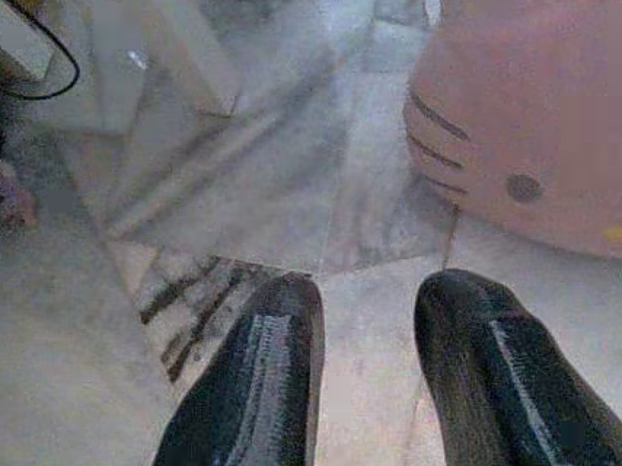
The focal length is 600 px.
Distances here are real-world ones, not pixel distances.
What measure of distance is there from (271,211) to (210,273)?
10.4 centimetres

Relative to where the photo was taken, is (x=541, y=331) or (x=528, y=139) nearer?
(x=541, y=331)

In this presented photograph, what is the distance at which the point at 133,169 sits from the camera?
786 mm

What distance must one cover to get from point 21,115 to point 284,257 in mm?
448

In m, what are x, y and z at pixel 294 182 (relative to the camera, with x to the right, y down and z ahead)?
(-0.019, -0.061, 0.733)

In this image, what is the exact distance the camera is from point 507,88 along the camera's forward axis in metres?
0.457

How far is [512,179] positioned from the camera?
530 mm

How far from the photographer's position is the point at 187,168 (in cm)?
76.9

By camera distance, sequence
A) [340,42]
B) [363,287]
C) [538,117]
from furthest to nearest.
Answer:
[340,42], [363,287], [538,117]

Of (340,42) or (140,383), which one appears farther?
(340,42)

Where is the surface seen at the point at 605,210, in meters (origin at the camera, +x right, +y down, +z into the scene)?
(0.256, -0.020, 0.506)

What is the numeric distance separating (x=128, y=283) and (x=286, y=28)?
0.392 metres

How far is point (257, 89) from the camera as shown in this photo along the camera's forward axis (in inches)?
30.87

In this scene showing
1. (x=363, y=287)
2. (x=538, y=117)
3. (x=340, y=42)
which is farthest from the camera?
(x=340, y=42)

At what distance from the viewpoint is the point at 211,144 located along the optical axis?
0.772m

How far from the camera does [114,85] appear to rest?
2.727ft

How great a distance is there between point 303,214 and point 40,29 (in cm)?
47.0

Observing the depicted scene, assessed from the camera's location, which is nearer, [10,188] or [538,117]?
[538,117]

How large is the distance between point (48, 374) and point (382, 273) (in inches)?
16.83

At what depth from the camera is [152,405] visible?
68.5 centimetres

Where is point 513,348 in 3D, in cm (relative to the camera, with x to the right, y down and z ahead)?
(2.4, 1.3, 6.8)

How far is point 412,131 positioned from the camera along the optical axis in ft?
1.917

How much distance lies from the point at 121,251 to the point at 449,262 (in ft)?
1.327
